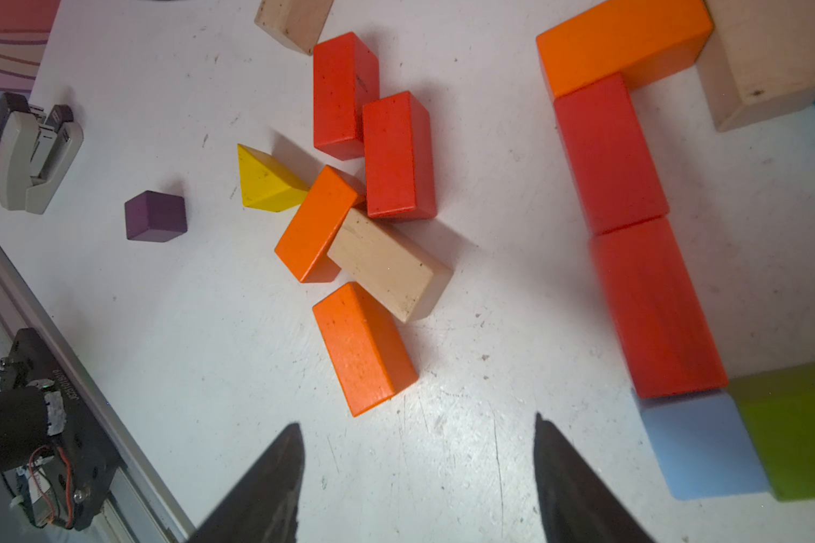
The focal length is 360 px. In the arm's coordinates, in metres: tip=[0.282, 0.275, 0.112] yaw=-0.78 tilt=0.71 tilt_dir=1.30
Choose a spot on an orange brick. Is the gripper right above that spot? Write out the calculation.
Orange brick: pixel (316, 223)
Going straight down, the gripper lands at: (501, 369)
Offset right in the picture: about -0.099 m
Offset up in the picture: about 0.073 m
Picture right, in the arm's axes = (cos(yaw), sin(yaw)) = (cos(-0.78), sin(-0.78)) = (0.711, -0.703)
Picture up, in the arm's axes = (-sin(yaw), cos(yaw)) = (0.703, 0.711)
Move = offset right * picture right + offset up * picture up = -0.099 * (0.711, -0.703) + 0.073 * (0.703, 0.711) = (-0.019, 0.121) m
New position = tip + move = (0.282, 0.275) + (-0.019, 0.121) = (0.263, 0.396) m
Length of the move = sqrt((-0.019)^2 + 0.121^2) = 0.122 m
Lined up (within 0.02 m)? 0.122 >= 0.02, so no
